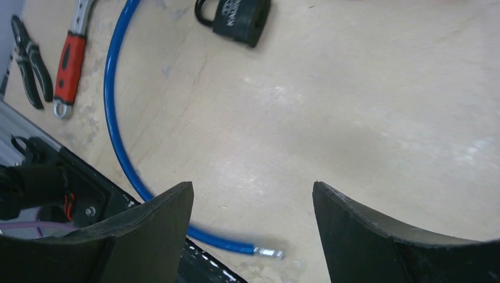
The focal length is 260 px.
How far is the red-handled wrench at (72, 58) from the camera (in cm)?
39.6
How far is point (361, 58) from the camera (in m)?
0.241
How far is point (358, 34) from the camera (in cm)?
24.1
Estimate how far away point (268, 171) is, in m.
0.279
